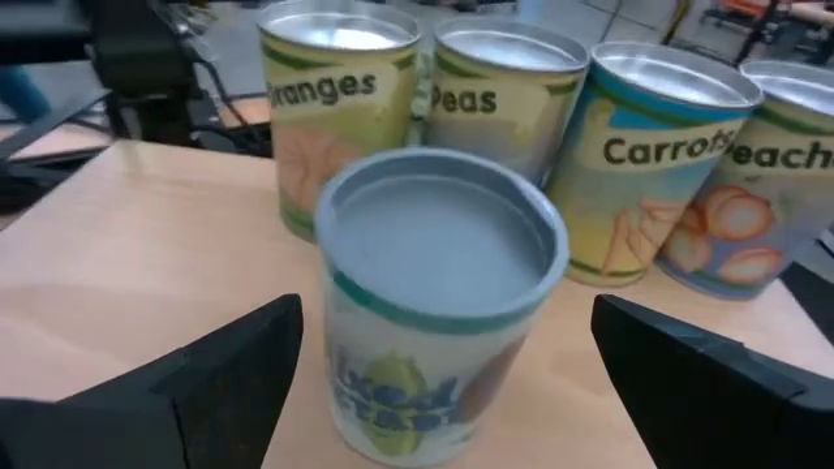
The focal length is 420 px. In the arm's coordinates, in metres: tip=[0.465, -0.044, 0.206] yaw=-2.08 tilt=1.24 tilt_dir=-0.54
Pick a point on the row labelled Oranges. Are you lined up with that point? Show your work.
Row labelled Oranges: at (342, 111)
Where the gripper would land if it went straight down: (454, 308)
Gap right in the picture ≈ -0.040 m
Gap up in the picture ≈ 0.085 m
Picture right, in the arm's axes = (cos(yaw), sin(yaw)) = (cos(-2.08), sin(-2.08)) = (-0.487, -0.873)
Picture up, in the arm's axes = (-sin(yaw), cos(yaw)) = (0.873, -0.487)
Move = gap right · picture right + gap up · picture up = -0.040 · (-0.487, -0.873) + 0.085 · (0.873, -0.487) = (0.094, -0.006) m
Target = tip + move = (0.465, -0.044) + (0.094, -0.006) = (0.559, -0.050) m
Distance to move = √(0.094² + (-0.006)²) = 0.094 m
Lined up (within 0.02 m)? 0.094 ≥ 0.02, so no
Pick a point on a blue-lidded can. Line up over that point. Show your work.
Blue-lidded can: at (441, 302)
Where the gripper would land if it went straight down: (454, 308)
Gap right in the picture ≈ -0.006 m
Gap up in the picture ≈ -0.011 m
Picture right, in the arm's axes = (cos(yaw), sin(yaw)) = (cos(-2.08), sin(-2.08)) = (-0.487, -0.873)
Picture up, in the arm's axes = (-sin(yaw), cos(yaw)) = (0.873, -0.487)
Move = gap right · picture right + gap up · picture up = -0.006 · (-0.487, -0.873) + (-0.011) · (0.873, -0.487) = (-0.007, 0.011) m
Target = tip + move = (0.465, -0.044) + (-0.007, 0.011) = (0.458, -0.033) m
Distance to move = √((-0.007)² + 0.011²) = 0.013 m
Lined up to begin with (within 0.02 m)? 0.013 < 0.02, so yes
